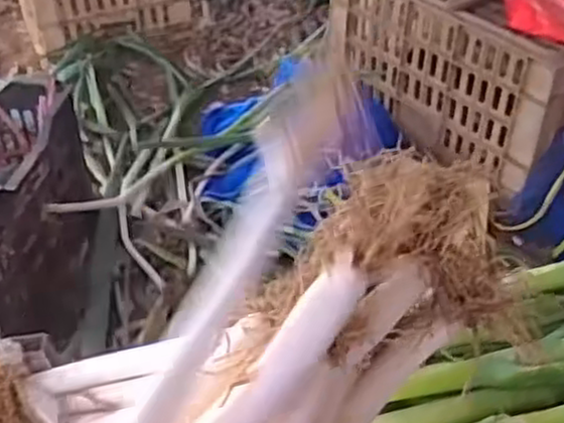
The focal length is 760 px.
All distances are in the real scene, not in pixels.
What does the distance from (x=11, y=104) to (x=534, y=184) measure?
0.821m

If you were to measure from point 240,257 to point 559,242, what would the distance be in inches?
35.69

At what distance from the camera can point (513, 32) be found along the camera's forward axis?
1118 millimetres

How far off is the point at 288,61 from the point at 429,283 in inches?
48.15

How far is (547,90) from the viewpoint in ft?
3.707

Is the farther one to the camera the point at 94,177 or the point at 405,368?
the point at 94,177

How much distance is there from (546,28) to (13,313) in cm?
88.1

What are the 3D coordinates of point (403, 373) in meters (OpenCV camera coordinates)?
(0.067, 0.089, 0.413)

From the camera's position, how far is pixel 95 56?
5.245 ft

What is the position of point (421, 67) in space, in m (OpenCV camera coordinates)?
(0.244, -0.250, 1.302)

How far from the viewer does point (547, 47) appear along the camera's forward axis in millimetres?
1104

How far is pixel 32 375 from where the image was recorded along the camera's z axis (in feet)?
2.333

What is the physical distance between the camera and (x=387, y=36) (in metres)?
1.330

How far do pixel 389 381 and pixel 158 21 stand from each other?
138.7cm

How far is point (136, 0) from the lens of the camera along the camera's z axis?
161.9cm

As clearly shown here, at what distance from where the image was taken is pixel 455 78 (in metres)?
1.257

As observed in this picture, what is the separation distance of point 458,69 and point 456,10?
105mm

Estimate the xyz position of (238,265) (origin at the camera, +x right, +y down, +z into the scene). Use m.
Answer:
(-0.020, 0.026, 0.371)

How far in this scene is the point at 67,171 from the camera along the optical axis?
1.156 m
